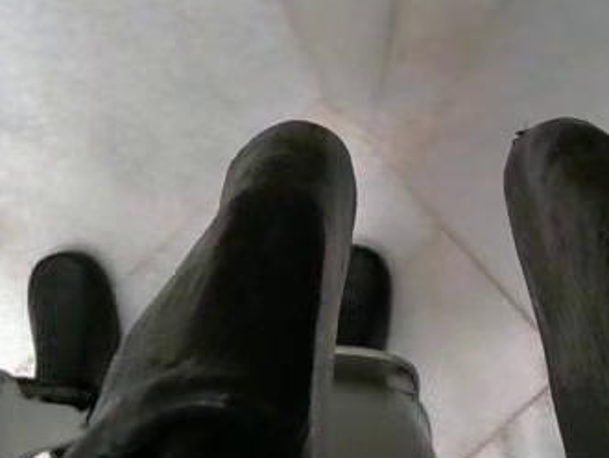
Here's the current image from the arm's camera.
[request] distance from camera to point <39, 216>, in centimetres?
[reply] 67.3 cm.
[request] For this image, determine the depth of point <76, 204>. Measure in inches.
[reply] 26.3 in.
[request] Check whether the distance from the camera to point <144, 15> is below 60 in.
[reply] Yes.
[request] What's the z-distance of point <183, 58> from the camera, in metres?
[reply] 0.652 m.
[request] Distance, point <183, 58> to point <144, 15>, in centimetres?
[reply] 4.8 cm.
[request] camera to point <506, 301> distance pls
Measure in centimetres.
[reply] 62.2 cm.
